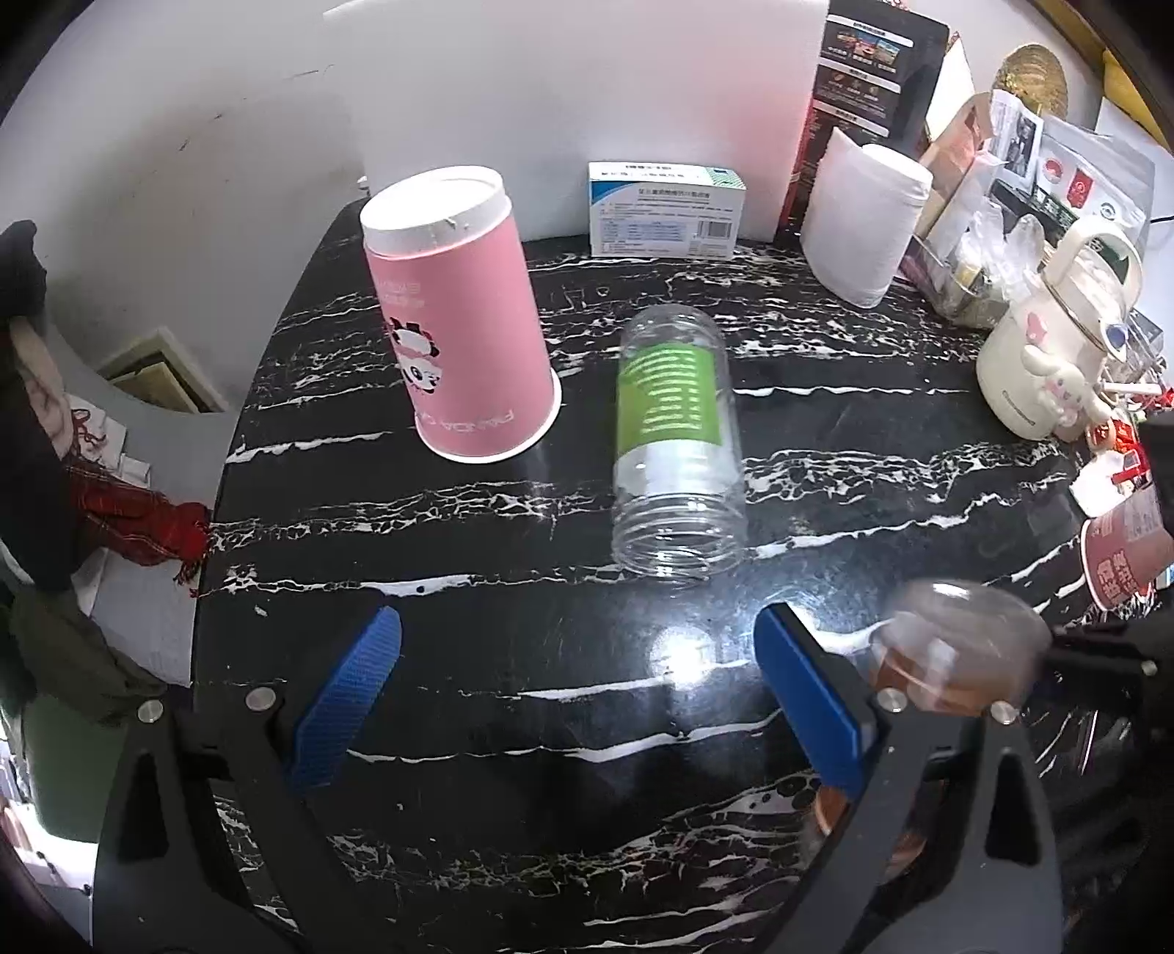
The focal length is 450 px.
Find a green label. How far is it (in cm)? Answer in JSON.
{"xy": [668, 398], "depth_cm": 19.1}
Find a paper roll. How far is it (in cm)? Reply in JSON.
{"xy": [866, 219], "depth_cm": 25.4}
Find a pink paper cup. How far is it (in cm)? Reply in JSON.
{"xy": [461, 315], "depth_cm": 17.2}
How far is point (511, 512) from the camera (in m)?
0.231
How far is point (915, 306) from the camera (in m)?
0.322
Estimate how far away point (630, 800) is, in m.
0.157
